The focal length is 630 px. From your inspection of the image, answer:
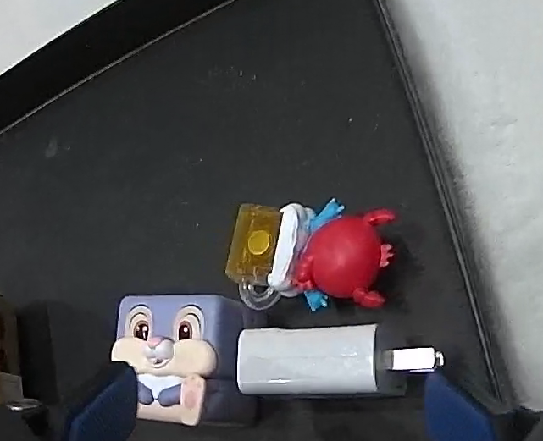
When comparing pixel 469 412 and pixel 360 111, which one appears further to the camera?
pixel 360 111

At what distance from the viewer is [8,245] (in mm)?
336

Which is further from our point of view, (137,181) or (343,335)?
(137,181)

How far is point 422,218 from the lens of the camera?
0.230 m

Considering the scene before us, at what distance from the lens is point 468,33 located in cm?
23.7

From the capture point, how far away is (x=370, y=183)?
24.4cm

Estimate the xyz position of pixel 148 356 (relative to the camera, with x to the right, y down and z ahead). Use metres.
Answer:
(-0.044, 0.049, 0.219)

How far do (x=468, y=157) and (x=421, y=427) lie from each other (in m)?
0.099

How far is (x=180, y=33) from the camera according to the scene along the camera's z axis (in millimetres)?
314

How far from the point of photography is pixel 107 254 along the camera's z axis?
29.7 centimetres

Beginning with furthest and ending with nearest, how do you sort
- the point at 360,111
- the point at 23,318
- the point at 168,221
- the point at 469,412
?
the point at 23,318 → the point at 168,221 → the point at 360,111 → the point at 469,412

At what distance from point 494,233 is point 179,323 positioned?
115 millimetres

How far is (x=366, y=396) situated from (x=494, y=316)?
0.169 feet

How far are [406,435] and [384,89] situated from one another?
0.136 metres

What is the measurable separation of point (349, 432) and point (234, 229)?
0.319 feet

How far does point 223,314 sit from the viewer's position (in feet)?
0.710

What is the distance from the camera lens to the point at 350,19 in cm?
26.8

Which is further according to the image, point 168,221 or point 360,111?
point 168,221

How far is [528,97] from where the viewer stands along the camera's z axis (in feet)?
0.715

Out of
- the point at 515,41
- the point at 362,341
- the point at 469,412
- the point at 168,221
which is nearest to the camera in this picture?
the point at 469,412

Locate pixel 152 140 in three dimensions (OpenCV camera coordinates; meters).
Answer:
(-0.058, -0.039, 0.302)

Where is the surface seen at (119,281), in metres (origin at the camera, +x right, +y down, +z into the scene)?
(-0.071, 0.028, 0.289)

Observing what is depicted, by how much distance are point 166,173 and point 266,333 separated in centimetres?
11.4
